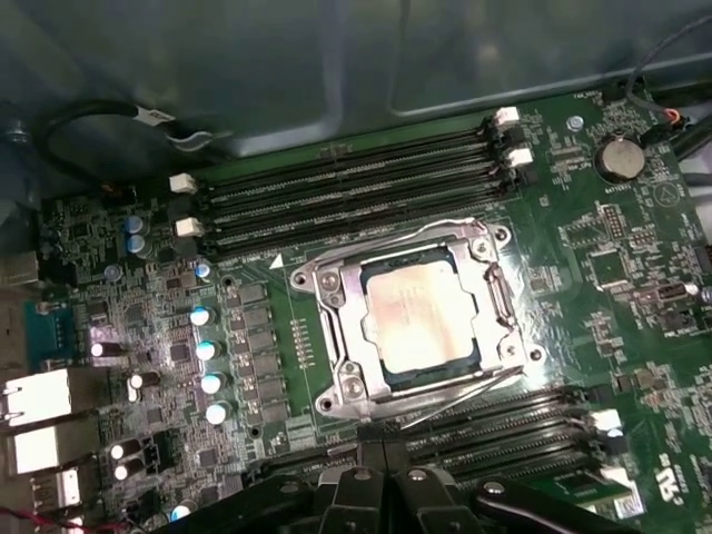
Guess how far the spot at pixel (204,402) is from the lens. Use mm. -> I'd say 189 mm.
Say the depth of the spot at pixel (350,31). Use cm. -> 14.6 cm from the camera.
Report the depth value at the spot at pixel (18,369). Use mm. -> Close to 172 mm.
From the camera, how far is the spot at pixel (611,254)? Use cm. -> About 20.4 cm.
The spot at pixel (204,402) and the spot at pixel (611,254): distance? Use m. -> 0.195 m or so.
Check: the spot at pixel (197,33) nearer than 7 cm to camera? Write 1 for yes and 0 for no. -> 0
